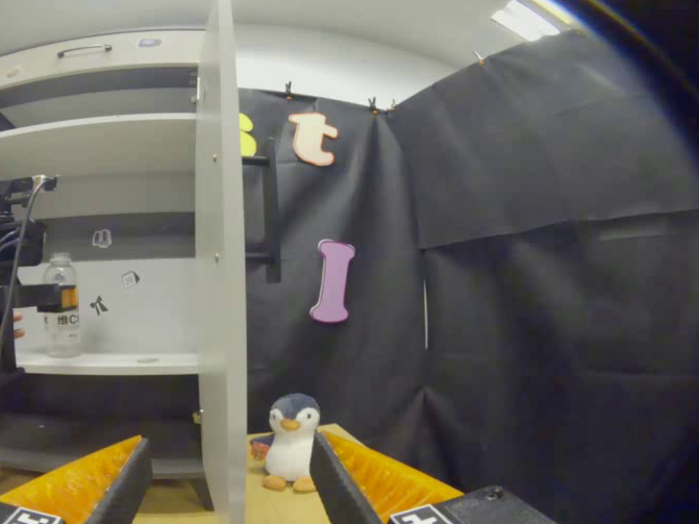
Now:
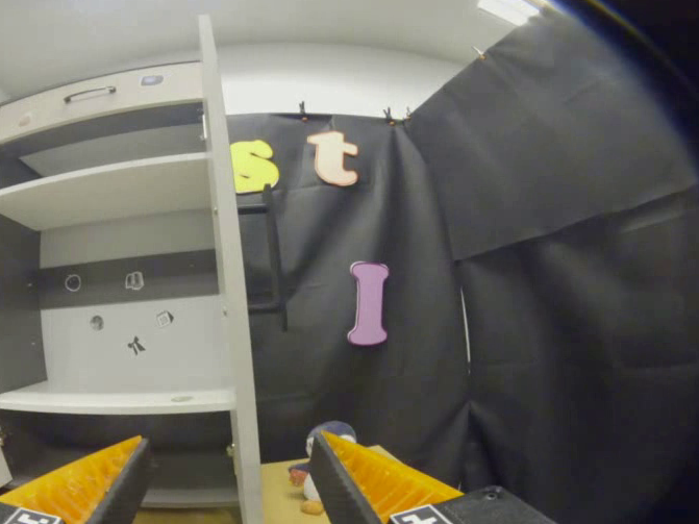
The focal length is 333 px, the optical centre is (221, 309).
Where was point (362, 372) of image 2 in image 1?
[321, 349]
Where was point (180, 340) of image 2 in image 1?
[146, 301]
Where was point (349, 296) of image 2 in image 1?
[315, 272]
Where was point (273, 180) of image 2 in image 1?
[250, 153]
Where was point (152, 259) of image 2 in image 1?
[123, 218]
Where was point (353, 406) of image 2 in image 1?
[312, 382]
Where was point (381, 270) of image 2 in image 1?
[348, 250]
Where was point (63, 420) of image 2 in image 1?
[20, 380]
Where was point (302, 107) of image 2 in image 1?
[288, 87]
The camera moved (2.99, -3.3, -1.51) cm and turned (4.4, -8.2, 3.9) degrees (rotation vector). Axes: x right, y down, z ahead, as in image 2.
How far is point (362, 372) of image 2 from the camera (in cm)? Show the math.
Same point in image 1: (321, 349)
Lens distortion: too large to triangulate
Depth ≈ 105.4 cm
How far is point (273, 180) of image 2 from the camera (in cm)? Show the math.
Same point in image 1: (250, 153)
Lens distortion: too large to triangulate
Depth ≈ 109.1 cm
